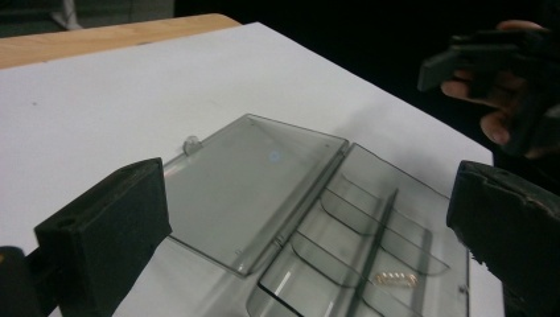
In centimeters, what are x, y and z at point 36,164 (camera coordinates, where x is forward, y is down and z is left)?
(21.6, 0.4, 18.5)

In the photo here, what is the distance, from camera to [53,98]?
0.270 meters

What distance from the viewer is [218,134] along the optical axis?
304mm

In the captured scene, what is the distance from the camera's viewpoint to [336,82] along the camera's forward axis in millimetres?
495

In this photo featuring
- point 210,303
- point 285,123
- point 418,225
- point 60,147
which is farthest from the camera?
point 285,123

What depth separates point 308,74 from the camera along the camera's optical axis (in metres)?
0.483

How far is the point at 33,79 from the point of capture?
27.9 centimetres

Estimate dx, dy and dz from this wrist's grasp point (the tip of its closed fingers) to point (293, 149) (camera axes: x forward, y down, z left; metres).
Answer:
(0.210, -0.018, -0.006)

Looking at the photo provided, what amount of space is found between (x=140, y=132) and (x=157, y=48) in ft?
0.599

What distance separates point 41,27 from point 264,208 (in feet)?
6.038

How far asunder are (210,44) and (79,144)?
28.0 centimetres

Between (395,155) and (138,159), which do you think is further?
(395,155)

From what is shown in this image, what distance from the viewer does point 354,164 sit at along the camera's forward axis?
0.305 metres

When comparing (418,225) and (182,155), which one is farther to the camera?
(418,225)

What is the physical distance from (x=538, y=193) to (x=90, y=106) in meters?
0.328

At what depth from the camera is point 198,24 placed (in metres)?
0.531

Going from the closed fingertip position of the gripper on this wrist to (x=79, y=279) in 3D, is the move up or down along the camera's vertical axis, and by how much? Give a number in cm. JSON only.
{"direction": "down", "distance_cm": 1.7}

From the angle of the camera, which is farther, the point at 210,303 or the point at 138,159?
the point at 138,159

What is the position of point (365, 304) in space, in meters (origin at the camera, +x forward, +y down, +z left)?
(0.214, 0.109, -0.064)

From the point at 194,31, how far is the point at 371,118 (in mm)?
338

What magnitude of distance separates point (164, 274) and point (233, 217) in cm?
6.7

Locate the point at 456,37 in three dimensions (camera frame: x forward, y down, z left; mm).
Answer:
(264, -113, -164)

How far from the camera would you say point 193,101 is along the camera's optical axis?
0.334 metres

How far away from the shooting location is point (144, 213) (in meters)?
0.075

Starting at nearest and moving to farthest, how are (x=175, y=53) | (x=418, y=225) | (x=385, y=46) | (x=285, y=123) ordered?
(x=418, y=225) → (x=285, y=123) → (x=175, y=53) → (x=385, y=46)

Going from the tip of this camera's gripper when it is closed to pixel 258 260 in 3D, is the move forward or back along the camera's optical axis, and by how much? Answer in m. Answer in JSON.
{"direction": "forward", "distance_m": 0.099}

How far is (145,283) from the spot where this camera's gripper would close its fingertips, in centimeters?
13.6
